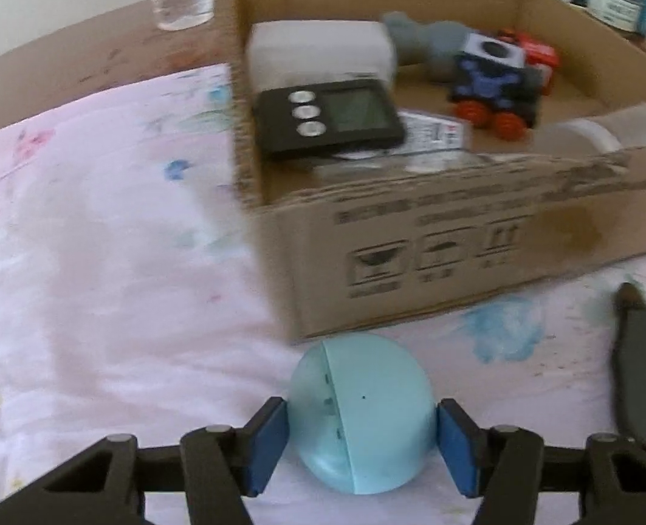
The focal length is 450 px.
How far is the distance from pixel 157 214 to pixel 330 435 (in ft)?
0.509

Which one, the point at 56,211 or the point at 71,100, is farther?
the point at 71,100

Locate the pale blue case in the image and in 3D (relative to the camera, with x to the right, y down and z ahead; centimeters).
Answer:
(363, 412), at (1.2, 4.5, 13.1)

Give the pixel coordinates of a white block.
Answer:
(320, 48)

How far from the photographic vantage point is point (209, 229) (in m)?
0.221

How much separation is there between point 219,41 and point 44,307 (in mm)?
297

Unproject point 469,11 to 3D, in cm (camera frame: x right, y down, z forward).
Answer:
(11.5, -21.1, 32.0)

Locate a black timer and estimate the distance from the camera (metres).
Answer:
(329, 118), 0.213 metres

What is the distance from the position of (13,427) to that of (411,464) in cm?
16.5

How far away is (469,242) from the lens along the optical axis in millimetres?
152

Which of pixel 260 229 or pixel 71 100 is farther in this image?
pixel 71 100

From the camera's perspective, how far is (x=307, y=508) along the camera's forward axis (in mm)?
139

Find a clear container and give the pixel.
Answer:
(606, 130)

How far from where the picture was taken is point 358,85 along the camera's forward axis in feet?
0.758

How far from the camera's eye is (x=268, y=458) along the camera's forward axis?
11.4 centimetres

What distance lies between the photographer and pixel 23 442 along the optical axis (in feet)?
0.490

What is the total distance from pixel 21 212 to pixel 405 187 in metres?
0.240

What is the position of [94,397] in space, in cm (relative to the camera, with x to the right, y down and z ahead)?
(-9.5, 5.3, 16.4)

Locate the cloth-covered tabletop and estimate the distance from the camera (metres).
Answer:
(65, 270), 0.207 metres

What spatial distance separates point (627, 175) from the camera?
14.2 cm

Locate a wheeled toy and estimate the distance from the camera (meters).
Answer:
[496,84], 0.210 meters

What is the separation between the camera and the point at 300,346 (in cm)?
17.8

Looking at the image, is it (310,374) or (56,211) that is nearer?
(310,374)
